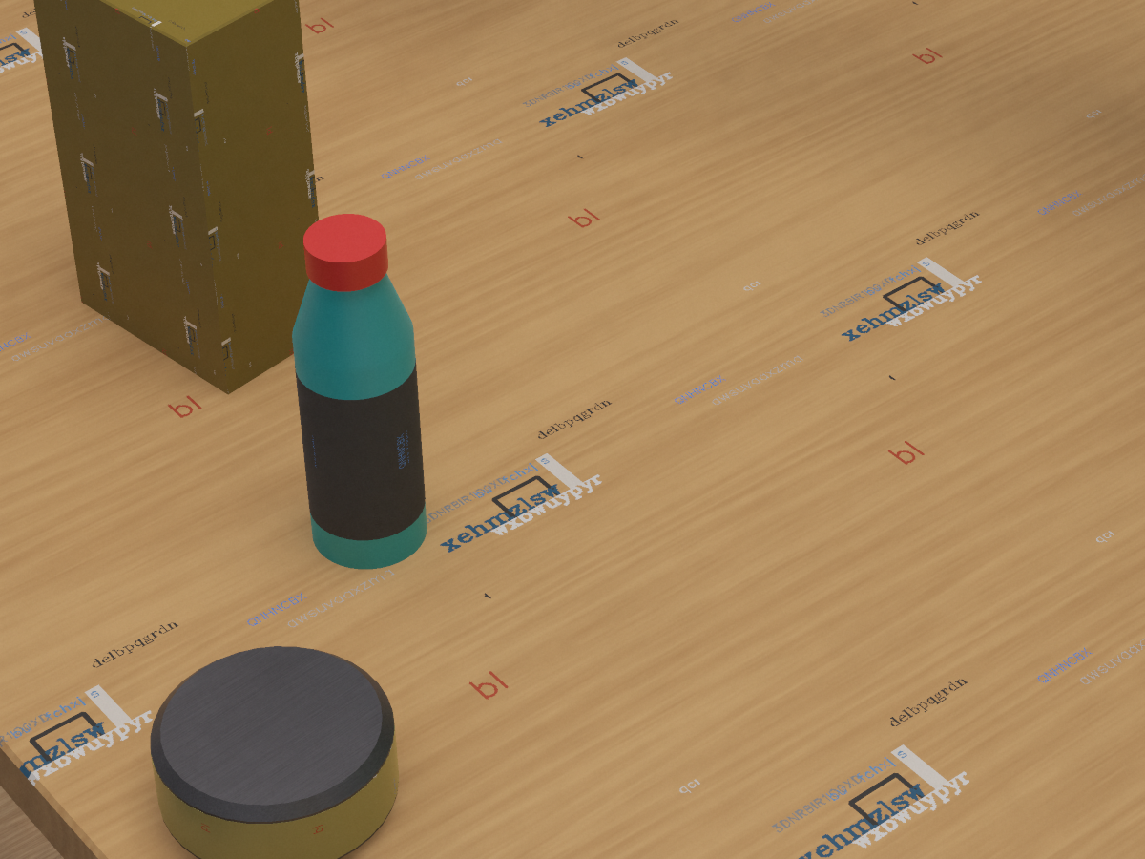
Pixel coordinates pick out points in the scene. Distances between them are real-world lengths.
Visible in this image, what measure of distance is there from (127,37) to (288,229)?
11.0 cm

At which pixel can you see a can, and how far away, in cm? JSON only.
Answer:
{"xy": [275, 757], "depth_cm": 100.0}

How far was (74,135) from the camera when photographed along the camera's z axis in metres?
1.19

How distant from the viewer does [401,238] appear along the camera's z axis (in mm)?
1291

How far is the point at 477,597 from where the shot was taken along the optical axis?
1.11 meters

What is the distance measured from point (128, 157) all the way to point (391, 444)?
0.585ft

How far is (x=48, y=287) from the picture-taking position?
1.27 meters

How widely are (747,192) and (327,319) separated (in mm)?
314

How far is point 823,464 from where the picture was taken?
1167 mm

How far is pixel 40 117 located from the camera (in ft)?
4.50

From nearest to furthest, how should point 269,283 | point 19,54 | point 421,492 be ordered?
point 421,492 < point 269,283 < point 19,54

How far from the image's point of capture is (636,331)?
4.055 feet

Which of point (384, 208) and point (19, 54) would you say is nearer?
point (384, 208)

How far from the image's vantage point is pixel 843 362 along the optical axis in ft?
3.99

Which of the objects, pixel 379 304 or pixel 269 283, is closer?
pixel 379 304

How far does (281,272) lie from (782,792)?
0.32 meters

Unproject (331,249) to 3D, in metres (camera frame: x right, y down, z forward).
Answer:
(-0.086, -0.065, 1.046)

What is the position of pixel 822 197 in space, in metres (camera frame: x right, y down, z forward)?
(0.112, -0.104, 1.309)
